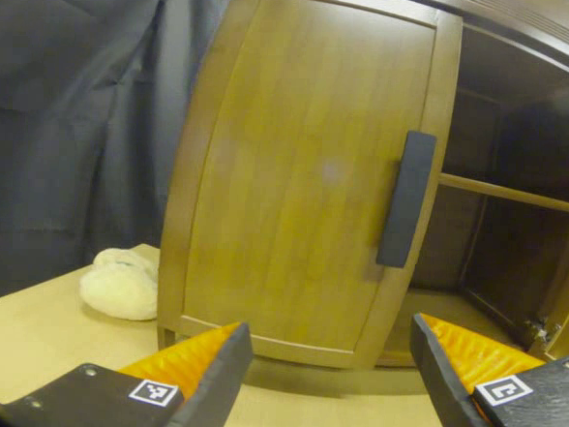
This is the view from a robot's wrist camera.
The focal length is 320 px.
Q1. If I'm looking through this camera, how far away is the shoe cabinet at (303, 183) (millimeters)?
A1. Approximately 179mm.

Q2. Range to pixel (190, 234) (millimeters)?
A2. Estimated at 188mm.

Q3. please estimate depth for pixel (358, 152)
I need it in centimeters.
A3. It's 17.4cm away.

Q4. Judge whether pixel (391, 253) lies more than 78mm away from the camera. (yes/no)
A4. Yes

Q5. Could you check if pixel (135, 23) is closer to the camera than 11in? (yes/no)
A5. No

